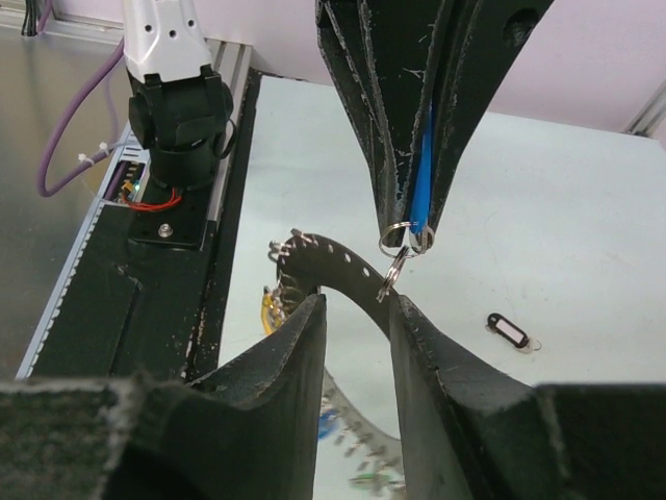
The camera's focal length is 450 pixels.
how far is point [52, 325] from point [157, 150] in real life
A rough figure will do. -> 19 cm
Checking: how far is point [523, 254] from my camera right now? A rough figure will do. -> 55 cm
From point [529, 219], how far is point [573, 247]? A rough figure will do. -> 7 cm
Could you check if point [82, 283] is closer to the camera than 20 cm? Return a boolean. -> false
